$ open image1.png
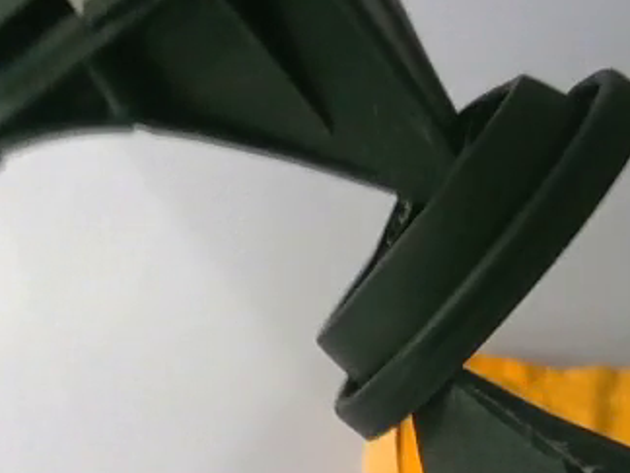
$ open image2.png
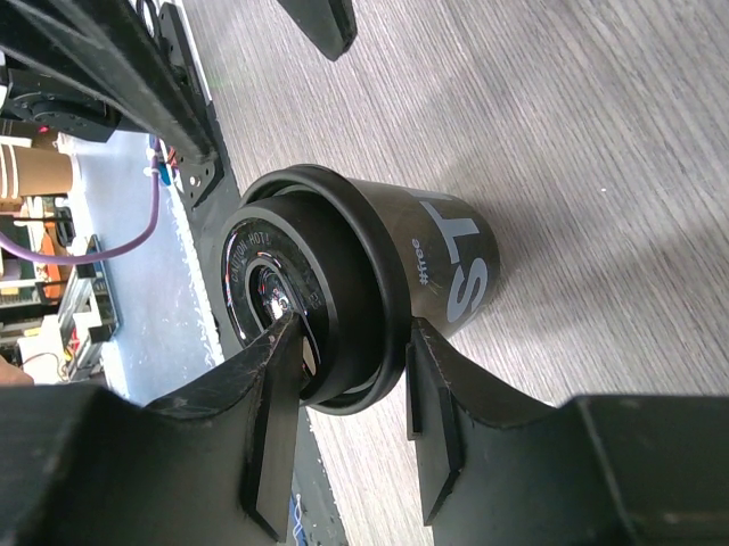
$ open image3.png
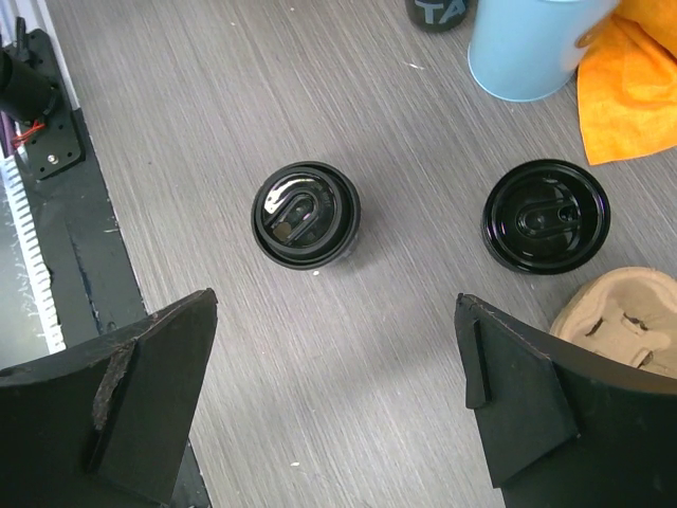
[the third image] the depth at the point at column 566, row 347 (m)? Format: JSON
{"estimate_m": 0.09}
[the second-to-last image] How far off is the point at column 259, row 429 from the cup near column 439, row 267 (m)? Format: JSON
{"estimate_m": 0.09}
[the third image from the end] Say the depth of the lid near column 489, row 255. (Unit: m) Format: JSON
{"estimate_m": 0.13}
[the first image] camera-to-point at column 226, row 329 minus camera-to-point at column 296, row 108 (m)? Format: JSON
{"estimate_m": 0.60}
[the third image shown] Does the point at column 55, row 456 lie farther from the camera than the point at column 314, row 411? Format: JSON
{"estimate": false}
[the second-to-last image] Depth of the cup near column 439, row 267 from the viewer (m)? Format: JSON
{"estimate_m": 0.16}
